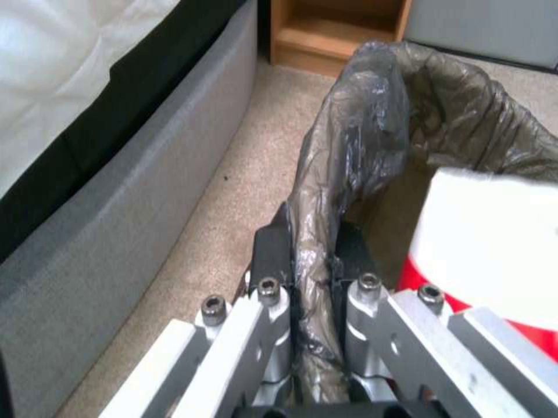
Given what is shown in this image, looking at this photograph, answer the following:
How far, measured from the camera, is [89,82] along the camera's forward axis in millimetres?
287

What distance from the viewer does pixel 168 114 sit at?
1.507 ft

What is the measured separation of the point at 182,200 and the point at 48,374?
10.68 inches

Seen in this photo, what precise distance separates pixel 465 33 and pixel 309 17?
0.543 m

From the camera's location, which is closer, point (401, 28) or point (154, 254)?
point (154, 254)

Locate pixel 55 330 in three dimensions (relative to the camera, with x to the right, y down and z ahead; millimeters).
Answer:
(-272, 111, 345)

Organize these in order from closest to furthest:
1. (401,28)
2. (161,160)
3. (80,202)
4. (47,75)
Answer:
(47,75) < (80,202) < (161,160) < (401,28)

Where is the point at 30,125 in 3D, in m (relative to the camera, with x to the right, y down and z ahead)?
(-0.209, -0.054, 0.239)

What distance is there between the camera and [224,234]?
0.552 meters

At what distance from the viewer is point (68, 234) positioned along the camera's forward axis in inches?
12.75

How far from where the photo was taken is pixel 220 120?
0.610 m

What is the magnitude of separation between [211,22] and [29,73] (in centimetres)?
41.5

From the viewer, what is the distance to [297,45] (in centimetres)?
89.5

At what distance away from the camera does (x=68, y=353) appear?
1.229 feet

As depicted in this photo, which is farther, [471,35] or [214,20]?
[471,35]

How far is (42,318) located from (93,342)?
101 millimetres

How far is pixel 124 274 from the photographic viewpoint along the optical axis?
43.1 cm

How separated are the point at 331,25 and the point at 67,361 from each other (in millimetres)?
1005

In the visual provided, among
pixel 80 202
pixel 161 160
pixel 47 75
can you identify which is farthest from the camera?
pixel 161 160

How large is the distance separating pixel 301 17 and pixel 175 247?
2.600ft

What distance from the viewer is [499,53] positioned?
96.2 centimetres

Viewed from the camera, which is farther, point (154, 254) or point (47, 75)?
point (154, 254)

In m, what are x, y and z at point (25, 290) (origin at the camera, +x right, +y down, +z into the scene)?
(-0.263, 0.063, 0.294)
